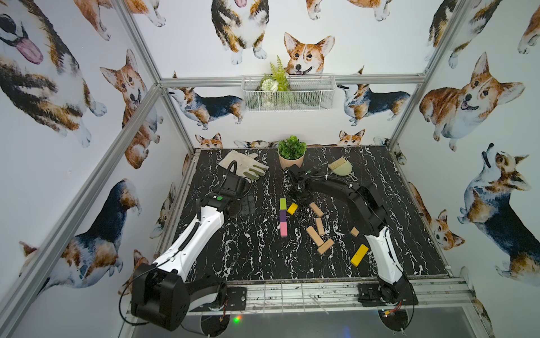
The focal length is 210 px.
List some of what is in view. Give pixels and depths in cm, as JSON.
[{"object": "pink block", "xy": [283, 227], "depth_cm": 92.1}, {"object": "large yellow block", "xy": [362, 251], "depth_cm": 85.7}, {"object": "green artificial potted plant", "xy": [292, 148], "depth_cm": 102.8}, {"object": "fern and white flower", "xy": [276, 80], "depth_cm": 83.4}, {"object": "aluminium frame post", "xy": [123, 6], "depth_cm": 71.4}]
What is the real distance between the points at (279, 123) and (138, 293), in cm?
92.5
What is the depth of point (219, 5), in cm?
74.8
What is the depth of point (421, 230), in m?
0.918
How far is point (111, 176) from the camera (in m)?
0.636
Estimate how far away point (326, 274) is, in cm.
81.0
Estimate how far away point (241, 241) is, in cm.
88.8
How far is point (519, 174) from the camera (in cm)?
60.6
